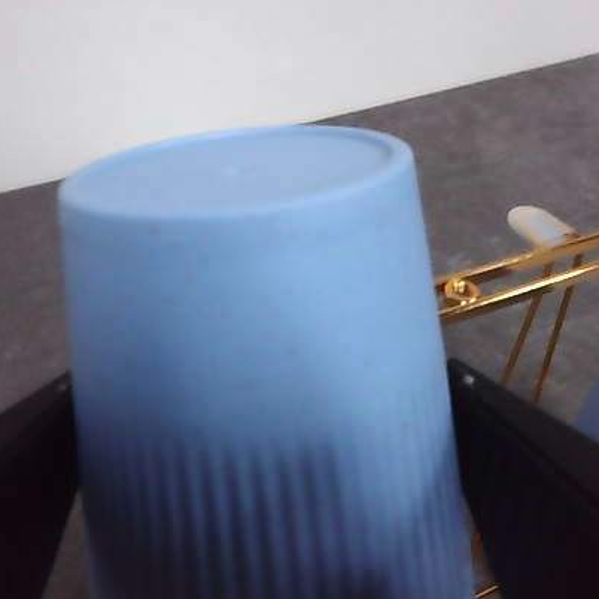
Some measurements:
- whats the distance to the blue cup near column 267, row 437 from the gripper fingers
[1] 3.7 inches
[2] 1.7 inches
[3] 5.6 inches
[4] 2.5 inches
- 2
